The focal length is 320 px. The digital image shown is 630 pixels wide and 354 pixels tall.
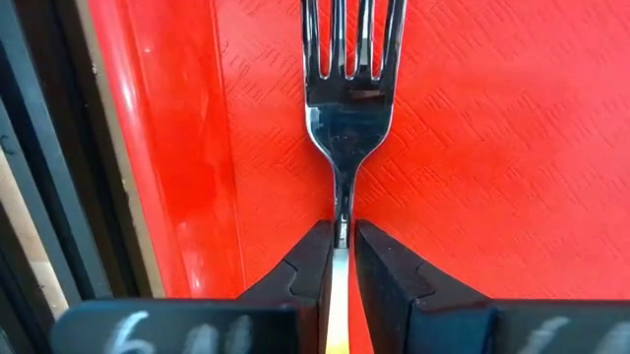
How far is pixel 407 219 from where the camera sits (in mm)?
112

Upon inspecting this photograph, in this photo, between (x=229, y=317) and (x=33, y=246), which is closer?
(x=229, y=317)

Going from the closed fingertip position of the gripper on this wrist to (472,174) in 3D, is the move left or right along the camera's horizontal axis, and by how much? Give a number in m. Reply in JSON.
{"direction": "right", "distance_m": 0.041}

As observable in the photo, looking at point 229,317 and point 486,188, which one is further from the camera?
point 486,188

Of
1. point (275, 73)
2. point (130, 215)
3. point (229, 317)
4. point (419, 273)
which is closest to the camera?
point (229, 317)

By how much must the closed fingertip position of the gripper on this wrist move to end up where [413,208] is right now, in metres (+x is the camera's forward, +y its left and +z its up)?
(0.001, -0.023, 0.009)

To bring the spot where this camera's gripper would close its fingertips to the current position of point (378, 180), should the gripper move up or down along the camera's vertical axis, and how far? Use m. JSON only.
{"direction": "up", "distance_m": 0.019}

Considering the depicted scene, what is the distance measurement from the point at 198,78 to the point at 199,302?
74mm

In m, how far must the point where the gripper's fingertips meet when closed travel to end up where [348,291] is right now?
0.025

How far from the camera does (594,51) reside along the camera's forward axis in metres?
0.087

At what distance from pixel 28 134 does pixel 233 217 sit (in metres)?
0.068

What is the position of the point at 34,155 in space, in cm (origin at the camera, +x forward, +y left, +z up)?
(10.1, 9.0, 0.8)

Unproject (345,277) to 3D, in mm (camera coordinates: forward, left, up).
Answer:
(113, -10, -35)

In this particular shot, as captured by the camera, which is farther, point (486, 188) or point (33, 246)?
point (33, 246)

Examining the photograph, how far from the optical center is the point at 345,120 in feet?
0.299

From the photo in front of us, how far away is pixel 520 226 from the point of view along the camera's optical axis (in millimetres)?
111

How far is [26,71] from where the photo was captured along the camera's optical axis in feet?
0.291

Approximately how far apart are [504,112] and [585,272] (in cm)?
7.2

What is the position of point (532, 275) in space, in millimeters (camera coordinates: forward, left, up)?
(119, -81, -36)

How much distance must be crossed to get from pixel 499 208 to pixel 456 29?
61mm

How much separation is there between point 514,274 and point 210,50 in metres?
0.132

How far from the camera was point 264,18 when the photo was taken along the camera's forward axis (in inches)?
3.57

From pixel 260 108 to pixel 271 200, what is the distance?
32 mm

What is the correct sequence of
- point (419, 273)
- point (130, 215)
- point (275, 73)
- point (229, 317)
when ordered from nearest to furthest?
point (229, 317) → point (419, 273) → point (275, 73) → point (130, 215)

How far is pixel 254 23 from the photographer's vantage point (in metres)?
0.091

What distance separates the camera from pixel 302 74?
0.094 meters

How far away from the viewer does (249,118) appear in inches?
3.98
